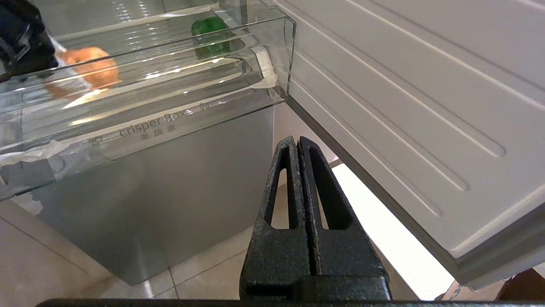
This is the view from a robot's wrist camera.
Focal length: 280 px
The camera sees pixel (210, 12) at a depth of 60.3 centimeters.
Along the camera's viewing axis, pixel (96, 24) is 55.9 centimeters out.
Relative to the camera, pixel (105, 22) sits at a depth of 56.5 centimeters.
Going straight from pixel (22, 178) to pixel (116, 42) covers 32.6 centimeters.
The depth of pixel (139, 29) is 57.8 centimeters.
